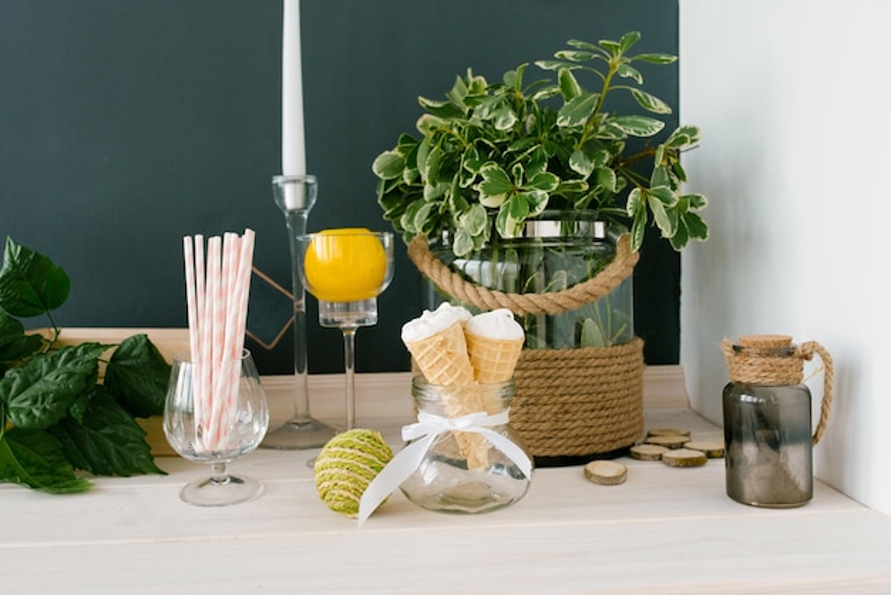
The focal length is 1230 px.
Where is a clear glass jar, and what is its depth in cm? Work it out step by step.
Pixel: (551, 271)
Endpoints: (431, 244), (632, 301)
Span in the image = √((632 - 431)² + (301 - 244)²) = 209 px
True span ≈ 19.8 cm
Distance = focal length · true span / span in the image = 1230 · 19.8 / 209 = 116.5 cm
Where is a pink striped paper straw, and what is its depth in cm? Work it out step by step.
Pixel: (241, 311)
Endpoints: (232, 406), (248, 229)
Span in the image = √((248 - 232)² + (406 - 229)²) = 178 px
True span ≈ 15.4 cm
Distance = focal length · true span / span in the image = 1230 · 15.4 / 178 = 106.4 cm
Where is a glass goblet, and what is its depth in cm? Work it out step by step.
Pixel: (346, 286)
Endpoints: (345, 228), (350, 429)
Span in the image = √((350 - 345)² + (429 - 228)²) = 201 px
True span ≈ 19.4 cm
Distance = focal length · true span / span in the image = 1230 · 19.4 / 201 = 118.7 cm
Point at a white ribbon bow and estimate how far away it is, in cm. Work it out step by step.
Pixel: (424, 446)
Endpoints: (362, 494), (507, 422)
Span in the image = √((507 - 362)² + (494 - 422)²) = 162 px
True span ≈ 13.2 cm
Distance = focal length · true span / span in the image = 1230 · 13.2 / 162 = 100.2 cm
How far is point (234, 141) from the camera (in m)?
1.37
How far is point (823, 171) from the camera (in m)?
1.07
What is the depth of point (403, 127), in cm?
139.0
